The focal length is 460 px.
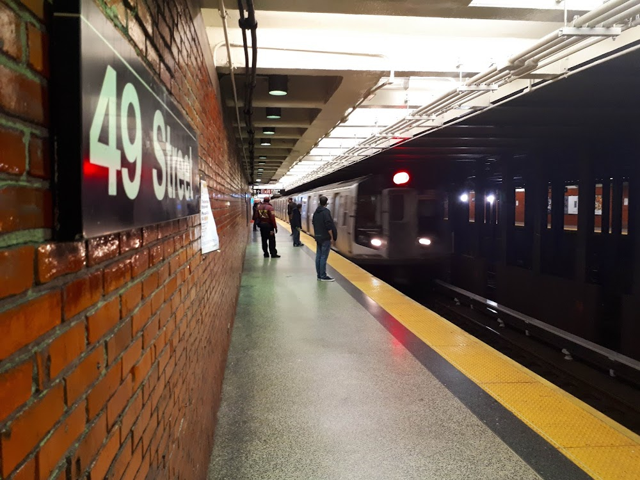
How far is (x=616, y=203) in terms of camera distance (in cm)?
786

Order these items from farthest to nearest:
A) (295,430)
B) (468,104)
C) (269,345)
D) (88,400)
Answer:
1. (468,104)
2. (269,345)
3. (295,430)
4. (88,400)

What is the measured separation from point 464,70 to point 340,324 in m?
3.66

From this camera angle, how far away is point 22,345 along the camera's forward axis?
2.38 ft

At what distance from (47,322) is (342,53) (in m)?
5.09

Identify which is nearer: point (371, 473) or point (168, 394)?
point (168, 394)

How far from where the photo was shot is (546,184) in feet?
30.4

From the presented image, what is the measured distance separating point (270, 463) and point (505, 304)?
8.76m

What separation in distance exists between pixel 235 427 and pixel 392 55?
14.6ft

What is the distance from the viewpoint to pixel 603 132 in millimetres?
7254

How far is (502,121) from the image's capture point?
6.72 meters

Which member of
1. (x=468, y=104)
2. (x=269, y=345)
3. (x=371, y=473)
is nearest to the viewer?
(x=371, y=473)

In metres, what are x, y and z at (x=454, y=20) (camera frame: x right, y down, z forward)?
(1.53, -2.51, 5.21)

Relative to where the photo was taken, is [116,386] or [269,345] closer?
[116,386]

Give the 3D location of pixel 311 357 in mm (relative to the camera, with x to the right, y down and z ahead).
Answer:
(-95, 1295, 5023)

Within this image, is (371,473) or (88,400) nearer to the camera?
(88,400)

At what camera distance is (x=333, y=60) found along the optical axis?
5.37 meters

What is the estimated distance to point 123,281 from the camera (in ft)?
4.16

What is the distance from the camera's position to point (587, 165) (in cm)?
778

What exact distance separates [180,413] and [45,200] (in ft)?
5.18

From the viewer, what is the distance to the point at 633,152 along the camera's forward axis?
7168mm

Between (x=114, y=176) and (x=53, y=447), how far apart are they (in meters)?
0.57

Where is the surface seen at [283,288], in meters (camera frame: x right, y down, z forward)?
(-0.69, 0.92, 8.66)
